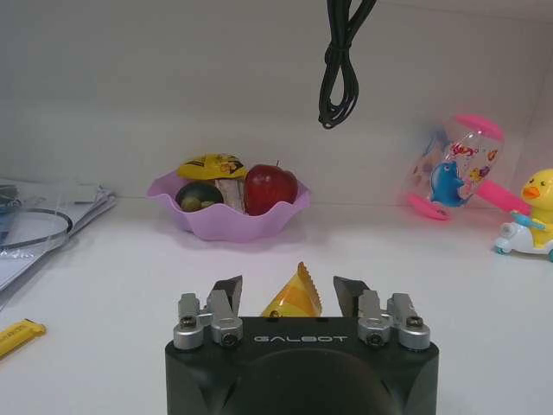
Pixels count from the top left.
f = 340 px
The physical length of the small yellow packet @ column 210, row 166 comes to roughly eighty-six millimetres.
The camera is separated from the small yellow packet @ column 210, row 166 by four hundred sixty-nine millimetres.
